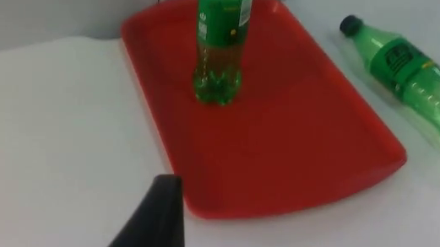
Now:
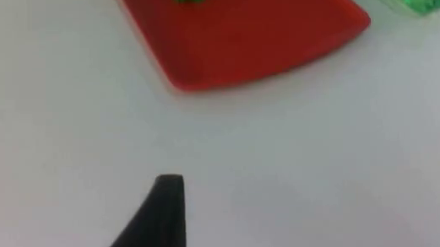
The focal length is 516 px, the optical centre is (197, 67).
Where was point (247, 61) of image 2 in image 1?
[270, 185]
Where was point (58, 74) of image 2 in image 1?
[65, 173]
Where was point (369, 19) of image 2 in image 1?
[406, 155]
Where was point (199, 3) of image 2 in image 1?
[224, 107]
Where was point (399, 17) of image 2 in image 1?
[437, 153]
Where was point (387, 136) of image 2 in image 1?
out of view
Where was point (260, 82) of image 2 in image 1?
[283, 214]
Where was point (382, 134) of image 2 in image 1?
out of view
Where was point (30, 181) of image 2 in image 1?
out of view
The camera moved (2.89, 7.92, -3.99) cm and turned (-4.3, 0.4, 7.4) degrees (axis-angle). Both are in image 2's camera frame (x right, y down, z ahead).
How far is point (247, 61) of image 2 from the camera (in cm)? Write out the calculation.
Same point in image 1: (270, 185)
Lens distortion: small
With the camera's turn undone = (270, 185) rotated by (4.3, -0.4, -7.4) degrees = (277, 135)
Disparity in y = 135 - 61 = 74 px
Pixels from centre = 135 - 67 = 68 px
Depth = (focal length * move down - pixels from centre * move ahead) / disparity = (516 * 7.92 - 68 * (-3.99)) / 74 = (4086.72 - (-271.32)) / 74 = 4358.04 / 74 = 58.9 cm
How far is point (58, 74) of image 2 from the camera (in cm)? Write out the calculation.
Same point in image 1: (65, 173)
Lens distortion: small
With the camera's turn undone = (65, 173) rotated by (4.3, -0.4, -7.4) degrees = (75, 149)
Disparity in y = 149 - 74 = 75 px
Pixels from centre = 149 - 67 = 82 px
Depth = (focal length * move down - pixels from centre * move ahead) / disparity = (516 * 7.92 - 82 * (-3.99)) / 75 = (4086.72 - (-327.18)) / 75 = 4413.9 / 75 = 58.9 cm
